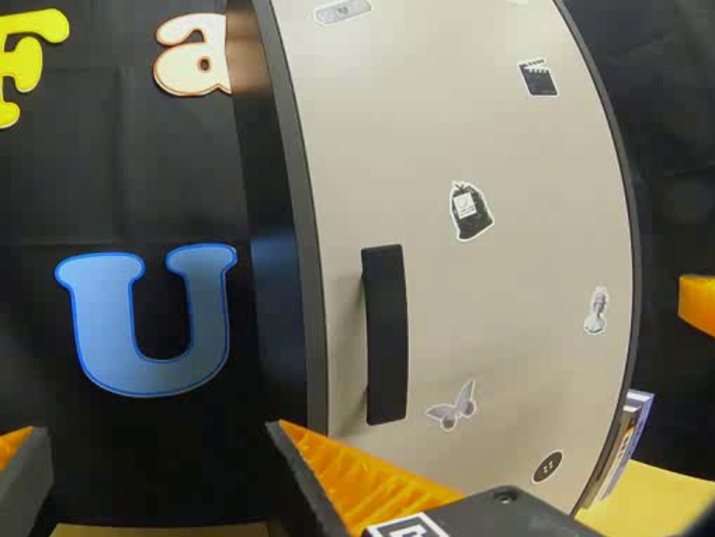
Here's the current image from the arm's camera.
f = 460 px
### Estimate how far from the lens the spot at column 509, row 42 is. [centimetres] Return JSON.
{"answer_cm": 37.7}

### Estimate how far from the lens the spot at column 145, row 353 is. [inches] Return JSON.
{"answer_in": 26.9}

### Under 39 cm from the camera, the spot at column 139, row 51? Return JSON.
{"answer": false}

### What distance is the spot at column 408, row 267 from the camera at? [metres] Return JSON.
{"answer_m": 0.331}

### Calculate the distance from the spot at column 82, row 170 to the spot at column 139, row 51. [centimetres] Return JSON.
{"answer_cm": 30.0}

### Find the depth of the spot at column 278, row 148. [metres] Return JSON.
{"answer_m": 0.322}

